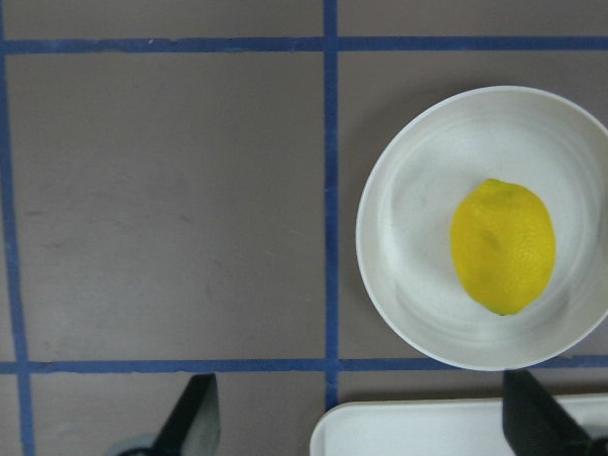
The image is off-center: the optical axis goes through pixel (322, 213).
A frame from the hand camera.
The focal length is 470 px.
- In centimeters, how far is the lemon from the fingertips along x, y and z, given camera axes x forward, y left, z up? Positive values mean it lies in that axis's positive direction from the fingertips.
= (12.7, -9.9, 4.1)
